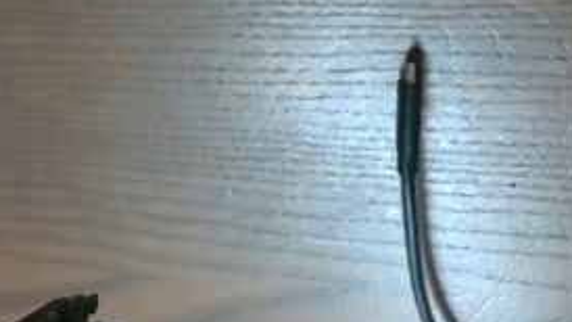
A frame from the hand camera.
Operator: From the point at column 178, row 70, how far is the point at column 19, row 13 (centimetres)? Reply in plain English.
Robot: Straight-line distance, the point at column 178, row 70 to the point at column 19, row 13: 5.3 centimetres.
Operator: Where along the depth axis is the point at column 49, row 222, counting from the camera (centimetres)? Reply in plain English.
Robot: The point at column 49, row 222 has a depth from the camera of 27.9 centimetres.
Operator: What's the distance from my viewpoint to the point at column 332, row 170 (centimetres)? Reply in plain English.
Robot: The image puts the point at column 332, row 170 at a depth of 23.2 centimetres.
